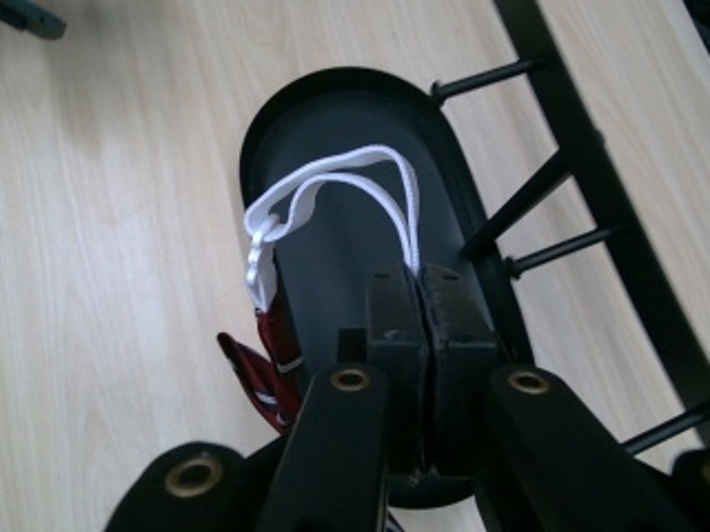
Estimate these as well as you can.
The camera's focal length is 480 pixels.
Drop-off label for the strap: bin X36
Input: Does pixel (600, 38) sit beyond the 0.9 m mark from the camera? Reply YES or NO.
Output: NO
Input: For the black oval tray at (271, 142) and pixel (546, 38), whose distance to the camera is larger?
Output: the black oval tray at (271, 142)
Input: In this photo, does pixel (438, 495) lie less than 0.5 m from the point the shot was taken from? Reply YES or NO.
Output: YES
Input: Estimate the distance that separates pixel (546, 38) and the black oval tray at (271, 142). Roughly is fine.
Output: 0.24 m
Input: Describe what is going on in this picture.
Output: A black gripper is holding a white strap attached to a piece of dark red fabric with lighter stripes. Below it is a dark tray with rounded ends, next to a black frame with several bars. Everything is above a pale wood-grain surface.
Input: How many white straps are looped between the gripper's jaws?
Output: There is one white strap held in the jaws.
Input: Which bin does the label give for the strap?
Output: Bin X36.
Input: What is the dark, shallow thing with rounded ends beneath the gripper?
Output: It is a black oval tray with a raised rim.
